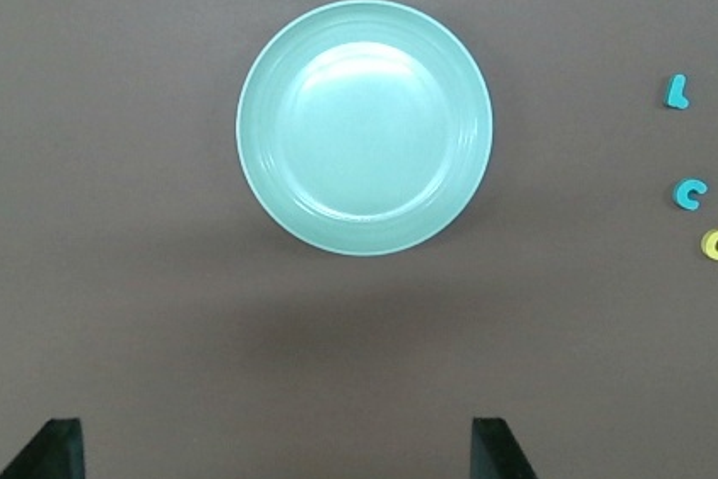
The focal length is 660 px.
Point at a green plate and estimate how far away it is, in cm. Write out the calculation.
Location: (362, 112)
Edges: (236, 127), (491, 127)
Apparent span = 491 - 236 = 255 px
Physical span: about 19.6 cm
Distance = focal length * physical span / apparent span = 660 * 19.6 / 255 = 50.7 cm
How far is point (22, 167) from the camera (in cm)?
54.2
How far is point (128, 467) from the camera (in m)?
0.576
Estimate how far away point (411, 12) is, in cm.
49.2
